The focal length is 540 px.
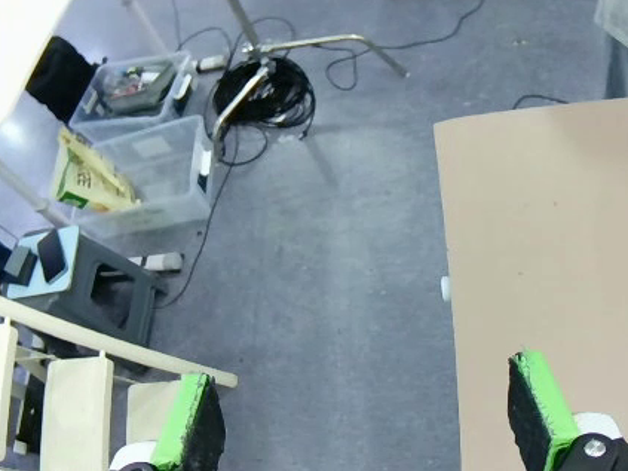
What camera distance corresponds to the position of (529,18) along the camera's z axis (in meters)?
1.833

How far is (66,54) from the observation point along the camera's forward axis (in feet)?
6.898

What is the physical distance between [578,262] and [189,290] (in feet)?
4.567

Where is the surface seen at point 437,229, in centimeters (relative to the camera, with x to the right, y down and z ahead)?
(36.1, -1.7, 155.1)

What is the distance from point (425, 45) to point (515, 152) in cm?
146.2

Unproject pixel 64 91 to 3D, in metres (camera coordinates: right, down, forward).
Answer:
(-1.121, -0.637, 2.178)

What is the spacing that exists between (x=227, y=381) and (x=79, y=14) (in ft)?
8.792

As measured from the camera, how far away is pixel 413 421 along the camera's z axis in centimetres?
131.8

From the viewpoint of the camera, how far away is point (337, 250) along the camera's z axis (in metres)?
1.622

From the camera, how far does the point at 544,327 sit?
0.506 m

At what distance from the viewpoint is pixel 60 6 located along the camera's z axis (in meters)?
1.223

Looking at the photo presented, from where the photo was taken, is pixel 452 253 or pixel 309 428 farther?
pixel 309 428

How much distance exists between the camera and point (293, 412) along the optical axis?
4.676 feet

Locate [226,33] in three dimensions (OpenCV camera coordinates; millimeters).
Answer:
(-408, -923, 2335)

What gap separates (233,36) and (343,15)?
51.3 centimetres

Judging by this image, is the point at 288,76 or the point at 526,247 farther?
the point at 288,76

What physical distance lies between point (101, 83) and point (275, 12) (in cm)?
84.7

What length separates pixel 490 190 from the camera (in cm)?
59.6

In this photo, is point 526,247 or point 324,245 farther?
point 324,245

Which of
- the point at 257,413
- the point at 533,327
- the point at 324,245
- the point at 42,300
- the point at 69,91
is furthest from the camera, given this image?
the point at 69,91

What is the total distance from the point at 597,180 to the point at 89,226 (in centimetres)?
178.3

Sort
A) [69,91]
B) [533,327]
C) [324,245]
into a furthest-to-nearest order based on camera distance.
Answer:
[69,91]
[324,245]
[533,327]

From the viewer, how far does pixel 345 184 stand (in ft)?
5.678
